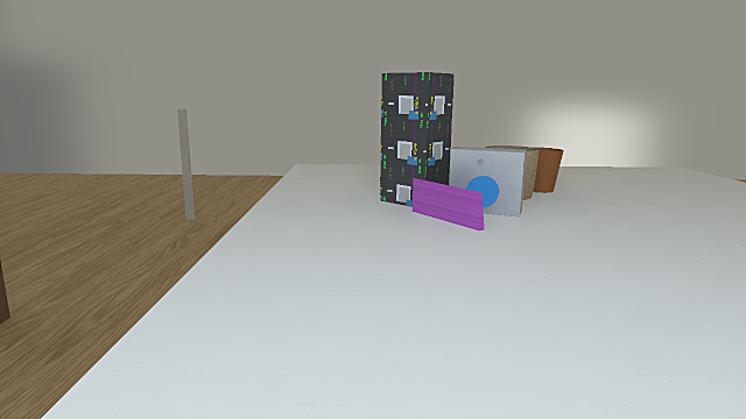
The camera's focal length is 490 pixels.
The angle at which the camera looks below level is 13°.
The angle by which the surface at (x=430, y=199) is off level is 90°.
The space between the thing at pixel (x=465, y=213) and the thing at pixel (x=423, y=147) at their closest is 14 millimeters.
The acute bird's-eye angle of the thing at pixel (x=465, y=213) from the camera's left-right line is 53°.
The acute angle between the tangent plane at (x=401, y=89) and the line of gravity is 0°.
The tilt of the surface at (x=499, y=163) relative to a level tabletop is 90°.
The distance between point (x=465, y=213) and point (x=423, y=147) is 142 millimeters.
